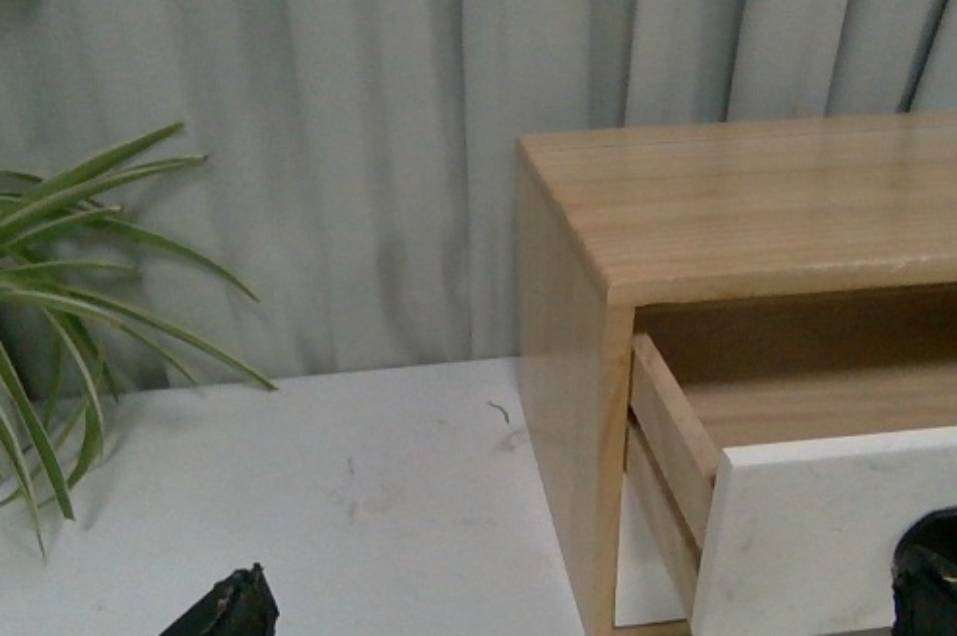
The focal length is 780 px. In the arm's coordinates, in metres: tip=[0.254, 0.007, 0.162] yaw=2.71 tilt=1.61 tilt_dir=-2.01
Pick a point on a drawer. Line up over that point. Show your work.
Drawer: at (802, 530)
Going straight down, the gripper lands: below the picture
Gap right in the picture ≈ 0.087 m
Gap up in the picture ≈ 0.105 m
Picture right, in the arm's axes = (cos(yaw), sin(yaw)) = (cos(2.71), sin(2.71)) = (-0.908, 0.418)
Picture up, in the arm's axes = (-sin(yaw), cos(yaw)) = (-0.418, -0.908)
Move = gap right × picture right + gap up × picture up = 0.087 × (-0.908, 0.418) + 0.105 × (-0.418, -0.908) = (-0.123, -0.059) m
Goal = tip + move = (0.254, 0.007) + (-0.123, -0.059) = (0.131, -0.052) m
Length of the move = √((-0.123)² + (-0.059)²) = 0.136 m
Lined up before the move (within 0.02 m)? 0.136 ≥ 0.02, so no
